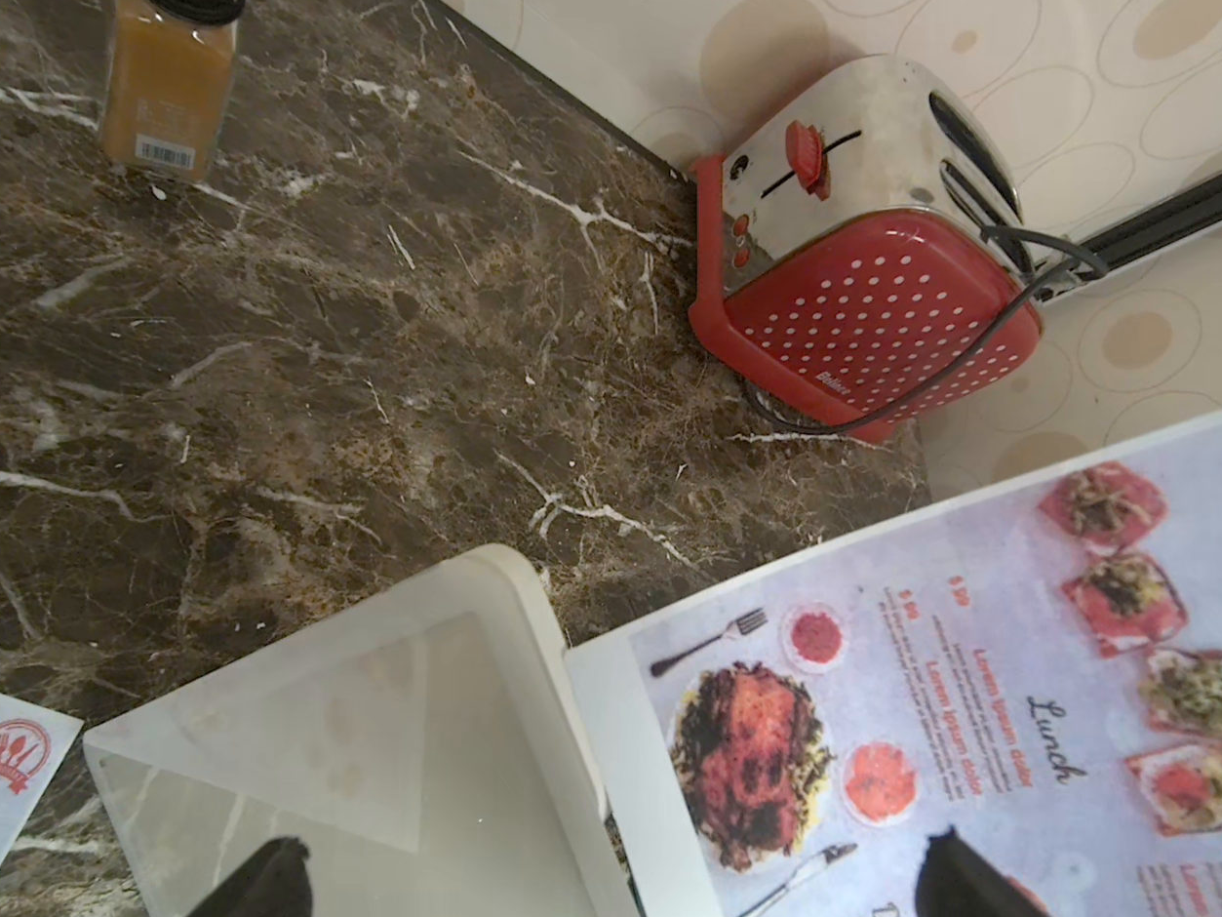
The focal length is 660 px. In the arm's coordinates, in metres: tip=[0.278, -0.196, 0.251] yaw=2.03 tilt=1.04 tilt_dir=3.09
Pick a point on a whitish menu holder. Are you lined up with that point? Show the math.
Whitish menu holder: at (386, 738)
Going straight down, the gripper lands at: (233, 816)
Offset right in the image ~ -0.005 m (measured in the arm's xy plane; from this camera angle, the point appears right of the landing spot)
Offset up in the image ~ 0.021 m
Image right, in the arm's axes = (cos(yaw), sin(yaw)) = (cos(2.03), sin(2.03)) = (-0.443, 0.896)
Image up, in the arm's axes = (-sin(yaw), cos(yaw)) = (-0.896, -0.443)
Move = offset right * image right + offset up * image up = -0.005 * (-0.443, 0.896) + 0.021 * (-0.896, -0.443) = (-0.017, -0.014) m
Target = tip + move = (0.278, -0.196) + (-0.017, -0.014) = (0.261, -0.210) m
Distance to move = sqrt((-0.017)**2 + (-0.014)**2) = 0.022 m
Lined up (within 0.02 m)? 0.022 >= 0.02, so no
